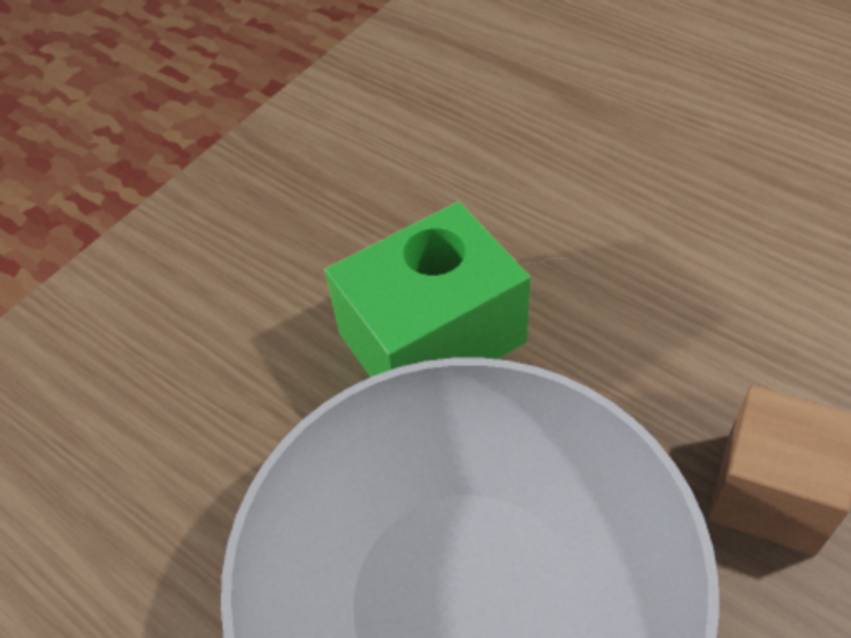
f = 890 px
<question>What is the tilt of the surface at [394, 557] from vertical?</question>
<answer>approx. 90 deg</answer>
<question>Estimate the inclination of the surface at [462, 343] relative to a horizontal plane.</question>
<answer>approx. 90 deg</answer>
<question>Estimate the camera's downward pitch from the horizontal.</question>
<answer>approx. 53 deg</answer>
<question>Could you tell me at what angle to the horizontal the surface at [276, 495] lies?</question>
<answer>approx. 64 deg</answer>
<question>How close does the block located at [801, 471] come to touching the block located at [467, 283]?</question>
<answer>approx. 9.8 centimetres</answer>
